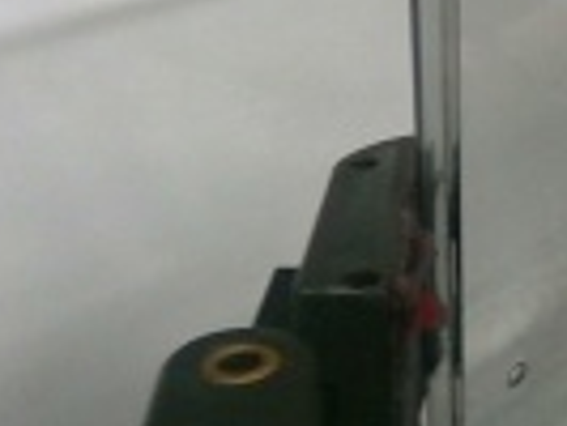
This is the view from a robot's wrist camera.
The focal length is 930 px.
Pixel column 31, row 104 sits 7.5 in from the camera.
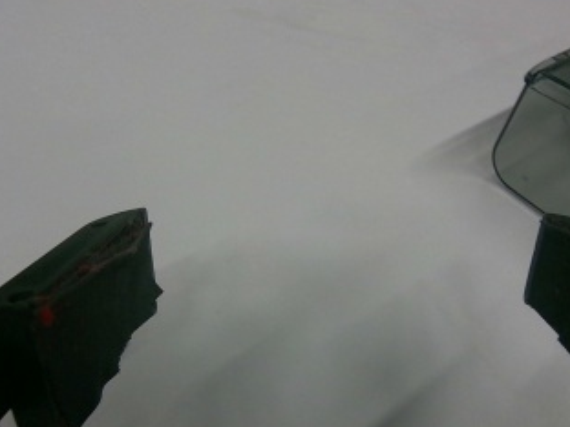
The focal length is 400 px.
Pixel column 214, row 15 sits 10.7 in from the camera.
